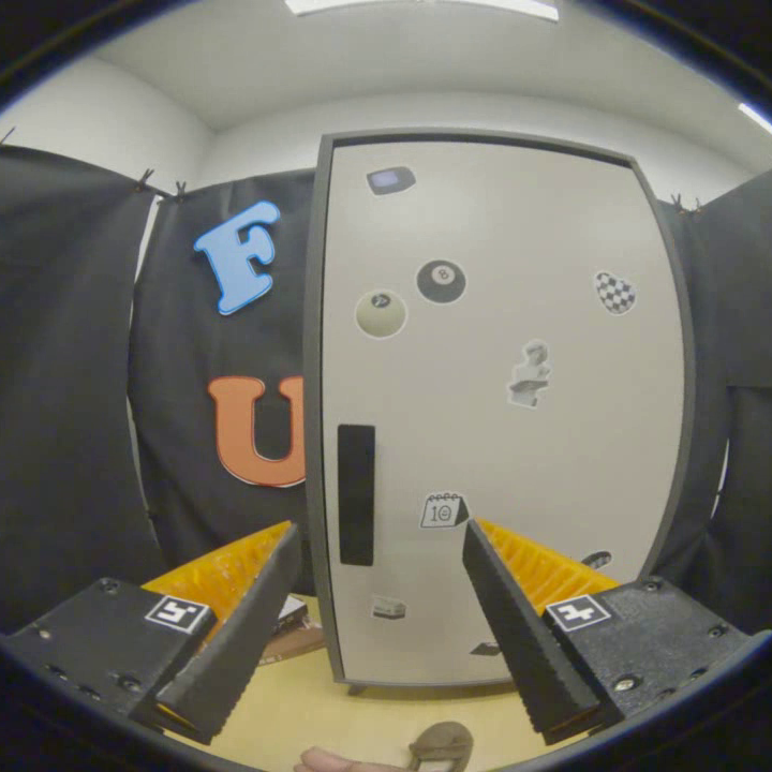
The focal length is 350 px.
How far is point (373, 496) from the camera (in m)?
0.305
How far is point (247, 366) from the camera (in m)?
0.855
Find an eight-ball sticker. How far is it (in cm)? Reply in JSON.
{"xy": [442, 282], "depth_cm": 28.4}
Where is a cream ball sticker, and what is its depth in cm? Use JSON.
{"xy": [381, 313], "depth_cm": 29.4}
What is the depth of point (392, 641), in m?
0.321
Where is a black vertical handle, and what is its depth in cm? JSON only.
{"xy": [356, 492], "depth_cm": 30.7}
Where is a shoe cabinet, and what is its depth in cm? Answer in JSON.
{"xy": [500, 419], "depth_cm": 28.4}
